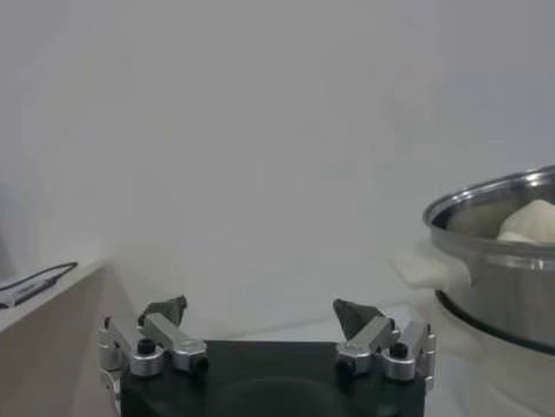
### In this picture, how far from the camera is pixel (x=41, y=204)?
[1] 70.8 cm [2] 238.2 cm [3] 129.9 cm
1

### Distance of pixel (x=497, y=182) relative to pixel (x=449, y=381)?
[1] 112.1 cm [2] 241.8 cm [3] 24.1 cm [4] 52.0 cm
3

### I'd like the distance from the camera to pixel (x=285, y=320).
[1] 71.3 cm [2] 132.0 cm
1

### I'm wondering how far pixel (x=285, y=320) is from pixel (x=20, y=232).
[1] 79.0 cm [2] 55.1 cm
2

### What's the z-distance of pixel (x=497, y=182) from the camera?
[1] 22.5 cm [2] 86.0 cm [3] 44.0 cm [4] 11.5 cm
3

### Is pixel (x=20, y=232) more distant from the camera than 44 cm?
[1] Yes [2] No
1

### Calculate the distance from pixel (x=41, y=204) to pixel (x=426, y=191).
[1] 71.2 cm [2] 424.6 cm [3] 129.1 cm [4] 234.1 cm
1

### How far back from the lens is pixel (x=336, y=262)?
[1] 116.7 cm [2] 69.3 cm
2

